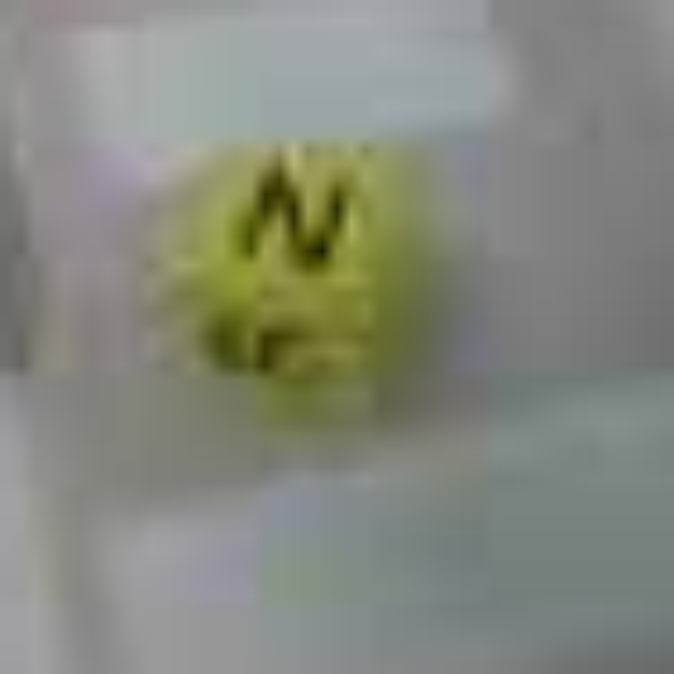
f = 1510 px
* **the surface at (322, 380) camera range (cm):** 27.0
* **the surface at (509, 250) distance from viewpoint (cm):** 30.6
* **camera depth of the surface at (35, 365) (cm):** 29.2
